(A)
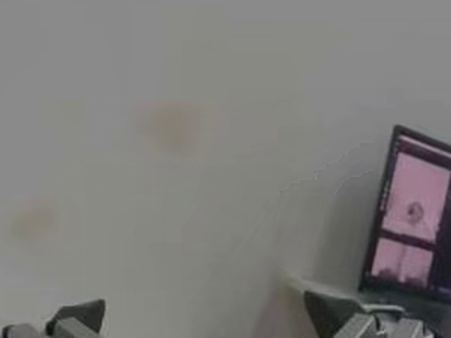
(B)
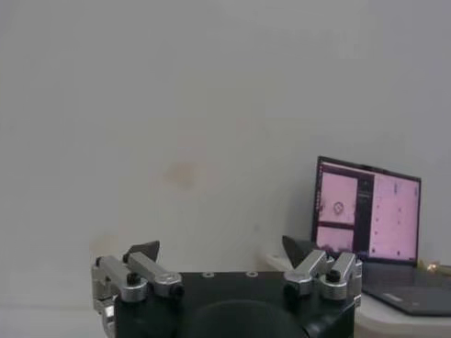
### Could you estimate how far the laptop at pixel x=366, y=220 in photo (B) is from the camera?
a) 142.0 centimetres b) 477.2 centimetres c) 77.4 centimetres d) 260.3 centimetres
c)

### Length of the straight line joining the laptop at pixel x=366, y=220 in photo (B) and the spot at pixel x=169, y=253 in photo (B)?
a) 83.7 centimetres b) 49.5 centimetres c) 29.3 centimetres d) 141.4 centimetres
b)

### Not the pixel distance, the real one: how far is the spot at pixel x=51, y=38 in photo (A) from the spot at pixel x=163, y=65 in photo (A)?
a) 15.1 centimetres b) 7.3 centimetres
a)

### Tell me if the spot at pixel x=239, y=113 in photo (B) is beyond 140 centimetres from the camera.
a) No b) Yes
a)

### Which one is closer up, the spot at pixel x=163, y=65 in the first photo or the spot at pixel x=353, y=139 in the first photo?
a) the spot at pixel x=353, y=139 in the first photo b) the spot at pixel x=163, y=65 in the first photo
b)

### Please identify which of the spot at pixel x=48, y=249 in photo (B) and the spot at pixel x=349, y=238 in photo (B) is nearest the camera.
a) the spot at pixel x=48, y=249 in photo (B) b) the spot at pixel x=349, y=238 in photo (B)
a)

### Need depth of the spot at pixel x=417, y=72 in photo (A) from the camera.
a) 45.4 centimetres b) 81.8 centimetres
b)

